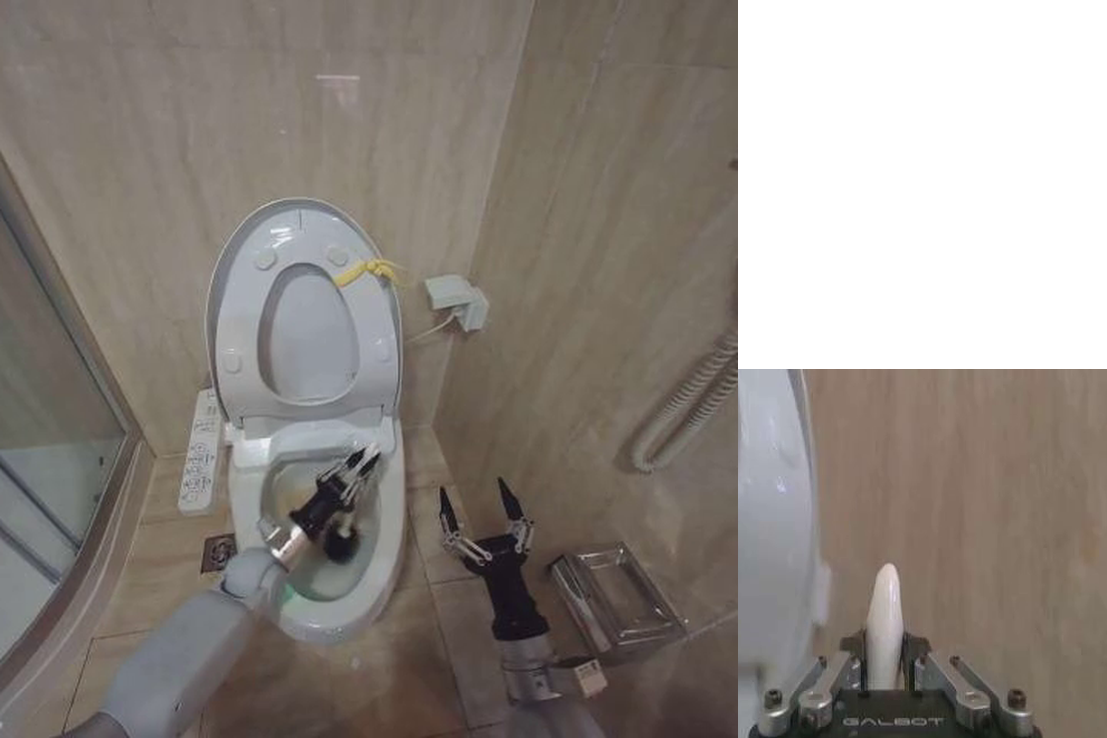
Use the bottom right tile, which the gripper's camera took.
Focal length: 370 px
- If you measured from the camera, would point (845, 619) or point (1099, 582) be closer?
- point (1099, 582)
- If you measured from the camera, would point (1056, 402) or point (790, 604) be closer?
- point (790, 604)
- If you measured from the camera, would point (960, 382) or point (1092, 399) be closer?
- point (1092, 399)
